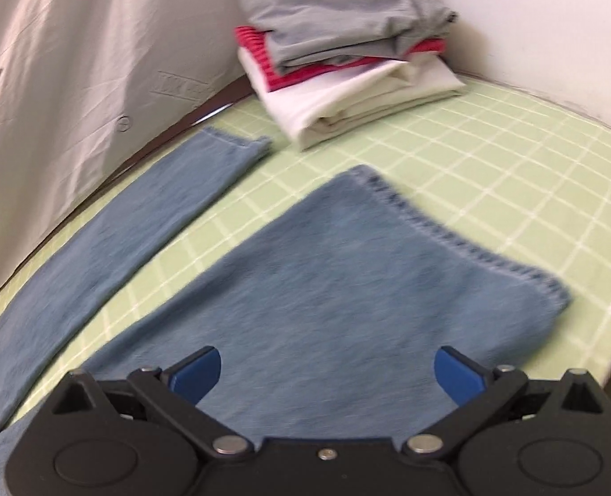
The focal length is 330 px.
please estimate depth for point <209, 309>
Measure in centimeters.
25.4cm
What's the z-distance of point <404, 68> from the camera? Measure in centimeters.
35.8cm
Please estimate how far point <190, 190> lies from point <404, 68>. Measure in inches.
12.2in
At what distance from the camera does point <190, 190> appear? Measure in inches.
16.0in
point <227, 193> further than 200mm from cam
yep
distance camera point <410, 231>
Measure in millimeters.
243mm
